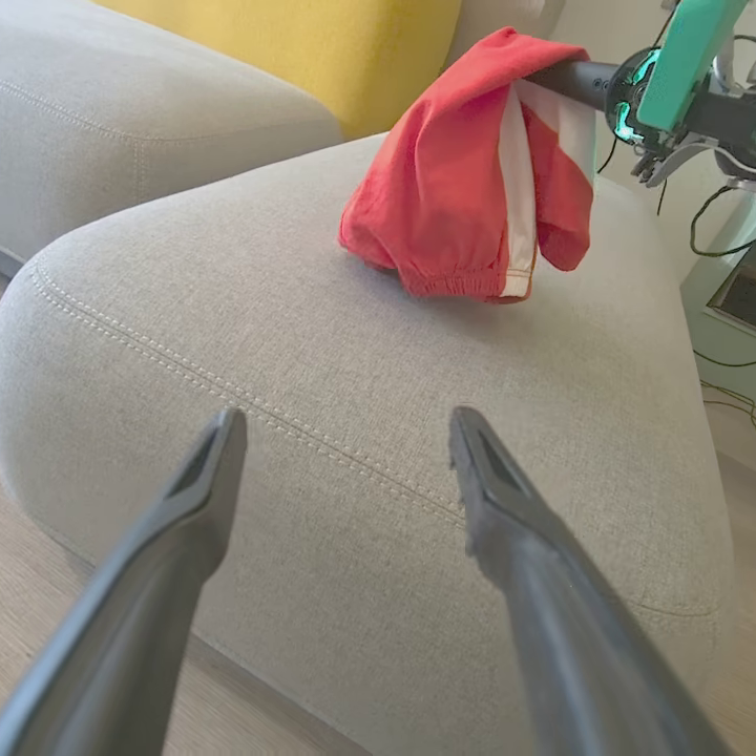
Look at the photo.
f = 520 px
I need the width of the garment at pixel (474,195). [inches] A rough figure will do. ~6 inches
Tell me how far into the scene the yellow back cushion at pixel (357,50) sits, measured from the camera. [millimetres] ~947 millimetres
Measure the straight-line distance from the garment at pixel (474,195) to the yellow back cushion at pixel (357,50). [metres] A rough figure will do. ~0.79 metres
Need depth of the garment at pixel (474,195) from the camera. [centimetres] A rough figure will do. ~31 centimetres
